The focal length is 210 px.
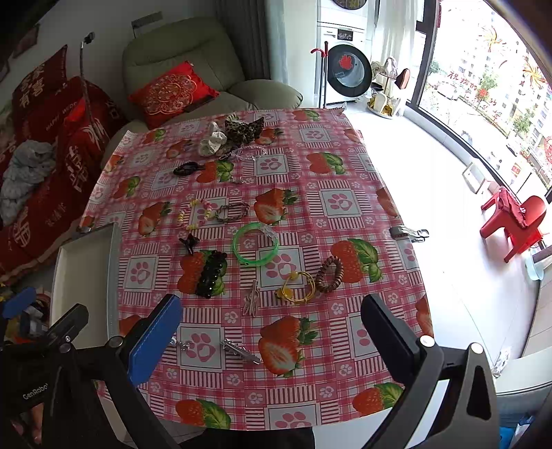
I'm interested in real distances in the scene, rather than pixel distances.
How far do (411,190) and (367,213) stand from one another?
115.7cm

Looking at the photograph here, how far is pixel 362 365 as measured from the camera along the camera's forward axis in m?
0.242

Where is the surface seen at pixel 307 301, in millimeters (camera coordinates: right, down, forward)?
(55, 97, 301)

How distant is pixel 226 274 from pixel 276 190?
7.59 inches

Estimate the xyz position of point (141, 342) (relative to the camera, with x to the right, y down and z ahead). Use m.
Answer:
(-0.053, 0.044, 0.068)

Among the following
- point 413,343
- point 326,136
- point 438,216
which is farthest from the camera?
point 438,216

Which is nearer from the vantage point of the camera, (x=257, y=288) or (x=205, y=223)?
(x=257, y=288)

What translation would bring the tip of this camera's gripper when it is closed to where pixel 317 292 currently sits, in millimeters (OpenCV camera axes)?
(69, 49, 177)

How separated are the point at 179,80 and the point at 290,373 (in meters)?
1.334

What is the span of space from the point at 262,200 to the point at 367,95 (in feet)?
7.597

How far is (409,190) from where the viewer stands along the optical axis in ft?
3.930

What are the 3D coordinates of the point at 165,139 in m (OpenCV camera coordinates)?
(-0.337, -0.310, 0.573)

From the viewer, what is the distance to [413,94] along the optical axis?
4.961ft

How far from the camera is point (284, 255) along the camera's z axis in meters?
0.343

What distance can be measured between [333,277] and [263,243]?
0.422ft

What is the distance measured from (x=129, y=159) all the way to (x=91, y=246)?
31.9 centimetres

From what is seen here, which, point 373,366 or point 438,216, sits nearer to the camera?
point 373,366

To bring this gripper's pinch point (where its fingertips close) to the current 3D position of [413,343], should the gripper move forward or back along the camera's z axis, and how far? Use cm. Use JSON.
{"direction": "back", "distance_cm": 6.5}

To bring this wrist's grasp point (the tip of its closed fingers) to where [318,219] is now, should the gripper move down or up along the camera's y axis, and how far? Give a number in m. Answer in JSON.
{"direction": "up", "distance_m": 0.066}

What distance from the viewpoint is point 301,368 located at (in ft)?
0.819

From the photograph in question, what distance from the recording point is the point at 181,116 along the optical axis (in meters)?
0.859

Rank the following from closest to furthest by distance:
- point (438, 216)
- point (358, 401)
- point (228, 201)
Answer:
1. point (358, 401)
2. point (228, 201)
3. point (438, 216)

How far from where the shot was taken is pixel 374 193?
1.338 ft

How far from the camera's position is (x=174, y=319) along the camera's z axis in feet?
0.332

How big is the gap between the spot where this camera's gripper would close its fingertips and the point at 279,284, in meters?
0.191

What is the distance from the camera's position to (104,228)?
0.358 metres

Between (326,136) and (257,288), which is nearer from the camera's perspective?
(257,288)
